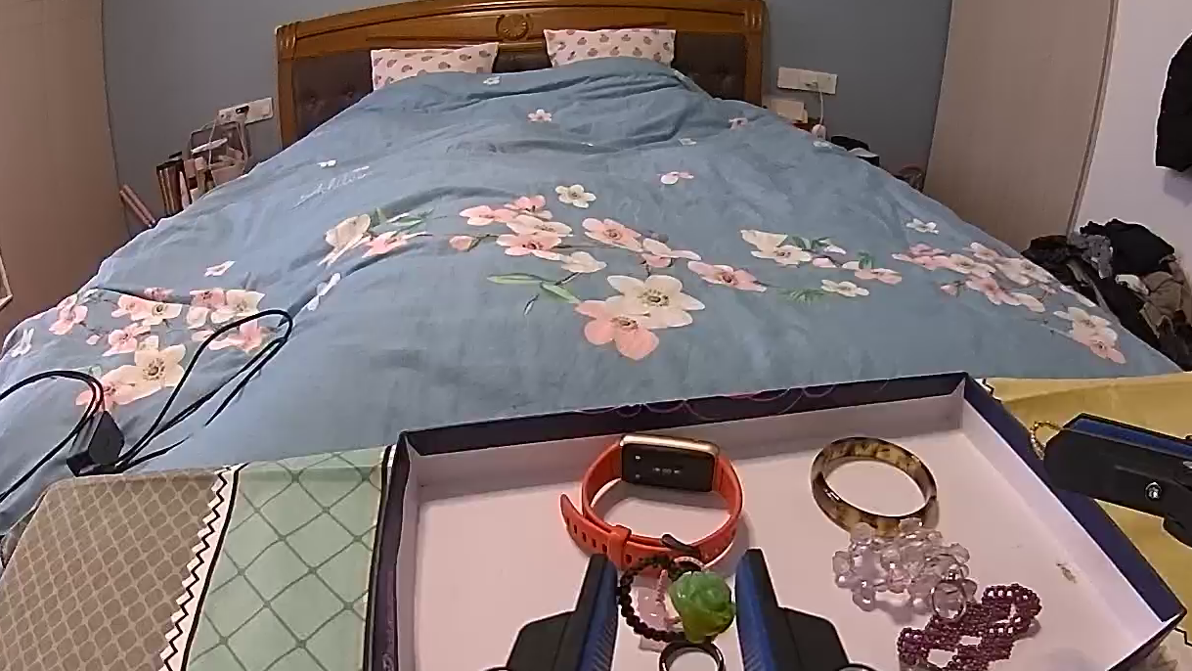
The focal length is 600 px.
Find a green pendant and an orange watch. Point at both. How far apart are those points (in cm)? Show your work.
Green pendant: pixel (702, 597), depth ≈ 12.2 cm
Orange watch: pixel (642, 460), depth ≈ 25.9 cm
Gap across the image ≈ 2.7 cm
Depth gap = 25.9 - 12.2 = 13.7 cm
Distance = sqrt(gap across the image^2 + depth gap^2) = sqrt(2.7^2 + 13.7^2) = 14.0 cm
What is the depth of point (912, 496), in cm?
27.3
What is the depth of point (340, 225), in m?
0.720
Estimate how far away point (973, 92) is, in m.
1.977
